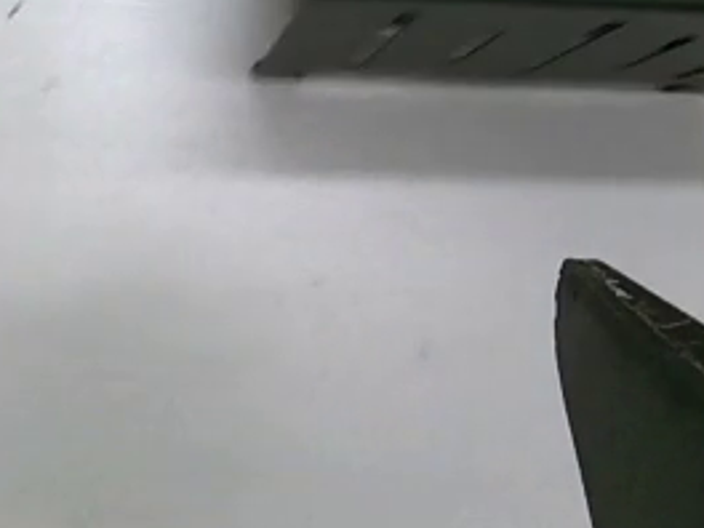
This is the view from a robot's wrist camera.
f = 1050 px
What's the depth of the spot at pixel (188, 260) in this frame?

Somewhere near 38.9 centimetres.

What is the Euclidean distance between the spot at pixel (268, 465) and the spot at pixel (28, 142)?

14.8 centimetres

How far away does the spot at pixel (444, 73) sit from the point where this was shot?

Looks like 37.8 centimetres.

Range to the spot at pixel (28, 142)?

I'd say 37.7 centimetres.

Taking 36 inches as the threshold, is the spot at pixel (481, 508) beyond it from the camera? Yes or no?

no

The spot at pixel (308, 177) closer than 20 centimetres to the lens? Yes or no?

no

